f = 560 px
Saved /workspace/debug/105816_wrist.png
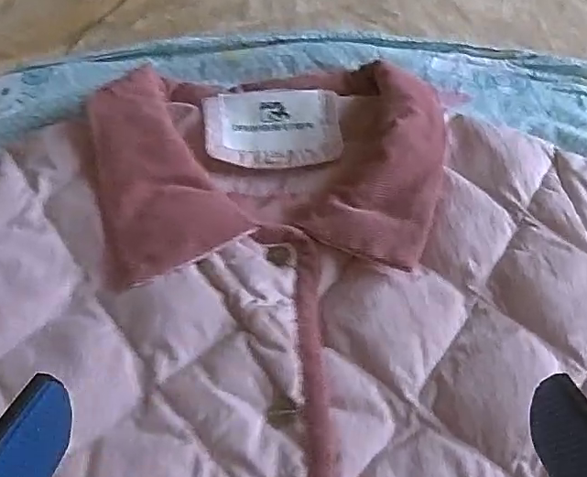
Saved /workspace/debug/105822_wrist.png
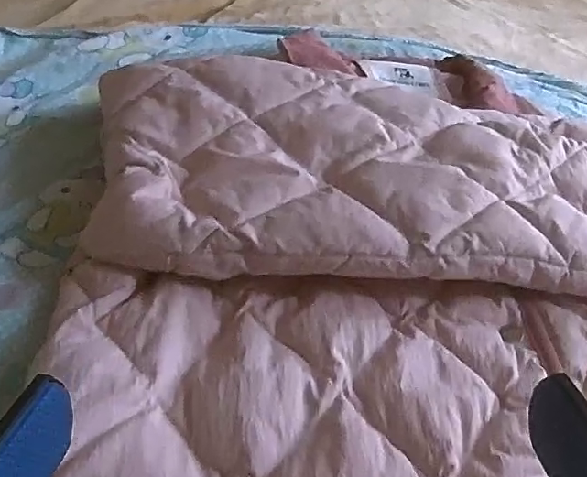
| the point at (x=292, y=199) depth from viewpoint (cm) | 31.7 |
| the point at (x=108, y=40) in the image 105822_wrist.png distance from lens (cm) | 53.1 |
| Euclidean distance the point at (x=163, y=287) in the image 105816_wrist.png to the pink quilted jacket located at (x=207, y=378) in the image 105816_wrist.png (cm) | 5.7 |
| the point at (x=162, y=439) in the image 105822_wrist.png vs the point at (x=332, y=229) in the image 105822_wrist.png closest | point at (x=162, y=439) in the image 105822_wrist.png |
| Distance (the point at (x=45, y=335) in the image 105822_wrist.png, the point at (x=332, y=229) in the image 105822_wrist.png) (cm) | 17.1 |
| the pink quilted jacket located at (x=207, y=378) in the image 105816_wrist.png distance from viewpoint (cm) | 26.0 |
